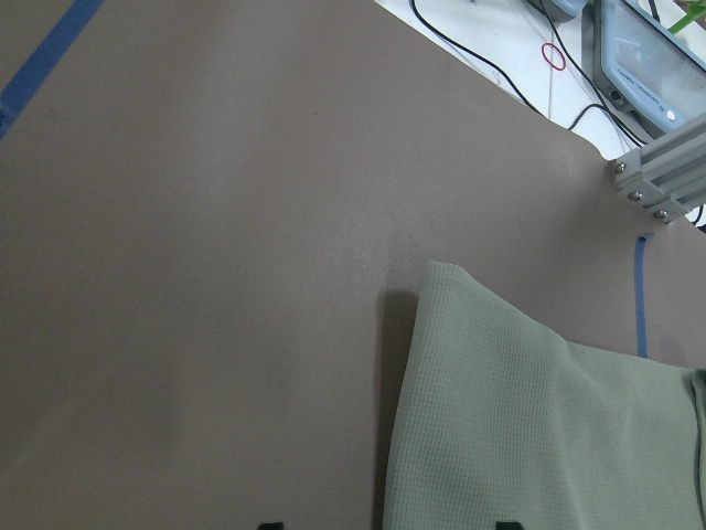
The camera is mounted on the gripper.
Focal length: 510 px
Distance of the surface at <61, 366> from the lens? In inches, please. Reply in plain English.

The surface at <61, 366> lies at roughly 7.3 in from the camera.

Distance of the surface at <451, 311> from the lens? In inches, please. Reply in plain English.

The surface at <451, 311> lies at roughly 10.6 in from the camera.

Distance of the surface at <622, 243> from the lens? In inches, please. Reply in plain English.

The surface at <622, 243> lies at roughly 15.6 in from the camera.

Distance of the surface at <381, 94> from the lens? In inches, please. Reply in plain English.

The surface at <381, 94> lies at roughly 12.6 in from the camera.

